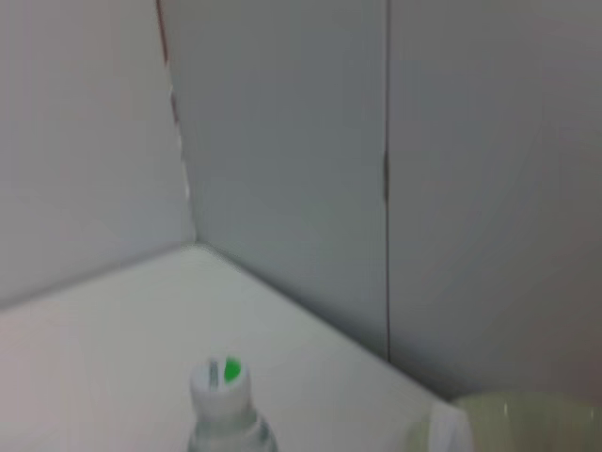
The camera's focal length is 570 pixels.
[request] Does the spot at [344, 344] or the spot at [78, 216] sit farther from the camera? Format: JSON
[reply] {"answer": "spot at [78, 216]"}
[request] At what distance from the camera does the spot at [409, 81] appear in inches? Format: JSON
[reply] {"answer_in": 19.0}
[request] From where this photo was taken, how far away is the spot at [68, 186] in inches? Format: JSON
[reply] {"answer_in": 30.0}
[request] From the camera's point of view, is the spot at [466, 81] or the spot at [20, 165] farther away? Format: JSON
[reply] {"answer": "spot at [20, 165]"}
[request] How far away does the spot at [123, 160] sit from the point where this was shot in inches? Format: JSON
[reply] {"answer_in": 31.4}
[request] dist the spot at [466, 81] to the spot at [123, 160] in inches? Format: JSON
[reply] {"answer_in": 20.5}
